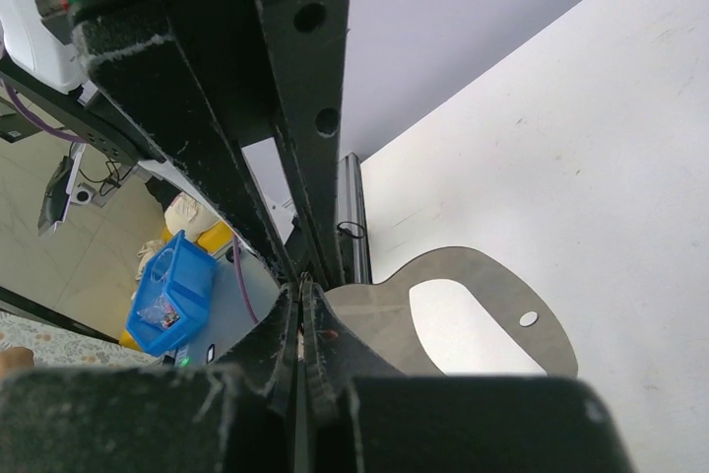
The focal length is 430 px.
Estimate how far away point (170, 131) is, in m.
0.112
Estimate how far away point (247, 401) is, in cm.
4.0
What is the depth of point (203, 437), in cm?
3.0
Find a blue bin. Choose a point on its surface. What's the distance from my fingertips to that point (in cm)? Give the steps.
Where the fingertips would meet: pixel (302, 291), depth ≈ 14.9 cm
Blue bin: pixel (178, 273), depth ≈ 90.3 cm
Ahead = object depth - fingertip depth = 90.3 - 14.9 = 75.4 cm
Right of the fingertips ≈ -26.9 cm
Down from the fingertips ≈ 5.3 cm
Distance = sqrt(ahead^2 + right^2 + down^2) = sqrt(75.4^2 + (-26.9)^2 + 5.3^2) = 80.2 cm
